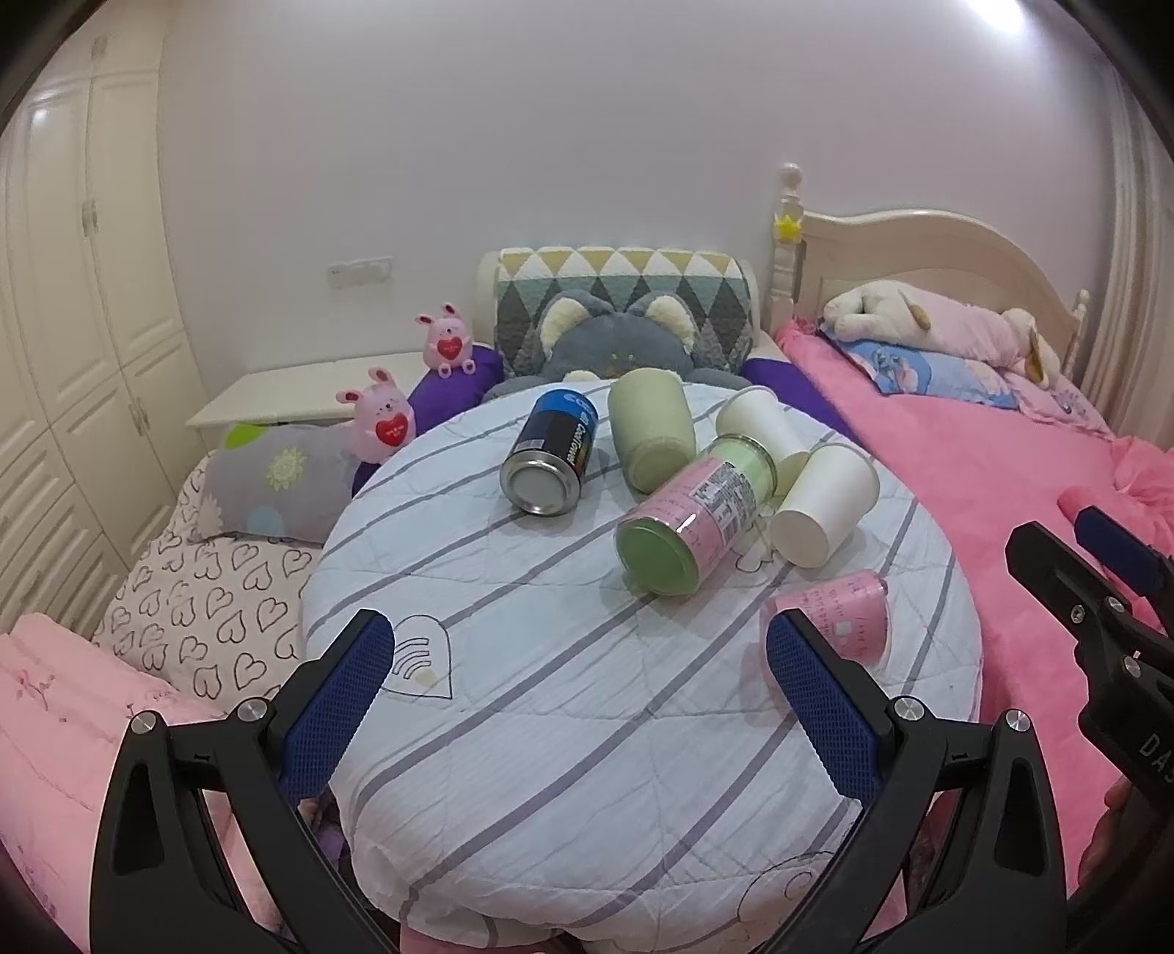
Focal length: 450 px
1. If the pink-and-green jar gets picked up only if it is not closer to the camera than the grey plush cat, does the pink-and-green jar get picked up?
No
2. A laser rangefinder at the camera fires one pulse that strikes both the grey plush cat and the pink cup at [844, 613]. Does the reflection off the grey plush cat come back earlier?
No
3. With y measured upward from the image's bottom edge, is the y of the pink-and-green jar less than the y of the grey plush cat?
Yes
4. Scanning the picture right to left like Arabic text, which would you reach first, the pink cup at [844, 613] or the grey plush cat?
The pink cup
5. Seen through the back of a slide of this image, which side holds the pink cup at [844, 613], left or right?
Left
